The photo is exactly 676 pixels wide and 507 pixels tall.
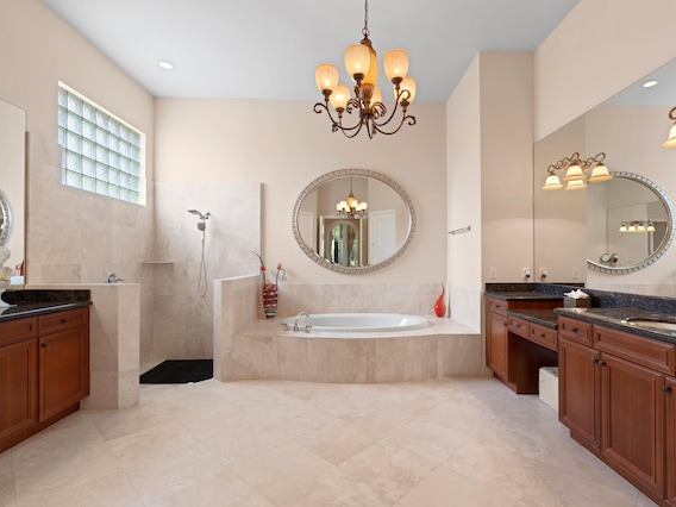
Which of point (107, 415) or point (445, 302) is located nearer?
point (107, 415)

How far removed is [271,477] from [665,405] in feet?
6.35

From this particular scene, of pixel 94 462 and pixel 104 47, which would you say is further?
pixel 104 47

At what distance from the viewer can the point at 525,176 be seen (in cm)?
331

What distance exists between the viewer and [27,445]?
2222mm

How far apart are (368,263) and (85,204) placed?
9.97 ft

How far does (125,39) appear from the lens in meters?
3.27

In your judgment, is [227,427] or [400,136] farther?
[400,136]

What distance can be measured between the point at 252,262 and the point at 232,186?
1.00 metres

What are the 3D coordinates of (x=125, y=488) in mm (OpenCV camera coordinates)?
(-1087, 1210, 1782)

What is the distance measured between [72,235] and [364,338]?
2.85 m

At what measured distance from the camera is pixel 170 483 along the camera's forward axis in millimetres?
1813

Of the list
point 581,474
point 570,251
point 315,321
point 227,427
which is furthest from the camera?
point 315,321

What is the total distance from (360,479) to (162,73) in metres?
4.33

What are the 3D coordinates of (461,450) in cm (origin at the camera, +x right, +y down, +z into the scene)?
(77, 122, 204)

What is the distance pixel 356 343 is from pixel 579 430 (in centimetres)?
181

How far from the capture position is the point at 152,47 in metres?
3.37

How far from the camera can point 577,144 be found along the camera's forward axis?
275cm

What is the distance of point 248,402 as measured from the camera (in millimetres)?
2831

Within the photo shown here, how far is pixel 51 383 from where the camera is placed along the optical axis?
2.44 metres

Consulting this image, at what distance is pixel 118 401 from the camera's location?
275 cm

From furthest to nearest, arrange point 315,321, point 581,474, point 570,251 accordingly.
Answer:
point 315,321 → point 570,251 → point 581,474

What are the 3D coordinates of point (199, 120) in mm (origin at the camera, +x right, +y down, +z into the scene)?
(-1764, -1703, 4397)
